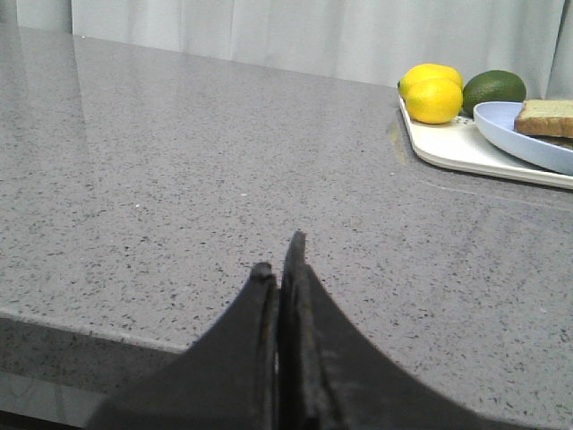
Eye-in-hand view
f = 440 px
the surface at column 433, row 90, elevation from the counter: 1.7 in
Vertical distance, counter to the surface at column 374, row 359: 3.7 in
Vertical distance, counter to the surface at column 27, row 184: 0.0 in
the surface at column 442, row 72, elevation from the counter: 2.2 in
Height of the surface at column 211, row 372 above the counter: 3.8 in
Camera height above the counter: 5.9 in
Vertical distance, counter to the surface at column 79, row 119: 0.0 in
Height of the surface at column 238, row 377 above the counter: 3.8 in
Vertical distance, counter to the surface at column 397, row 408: 4.0 in
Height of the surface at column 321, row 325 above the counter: 3.6 in
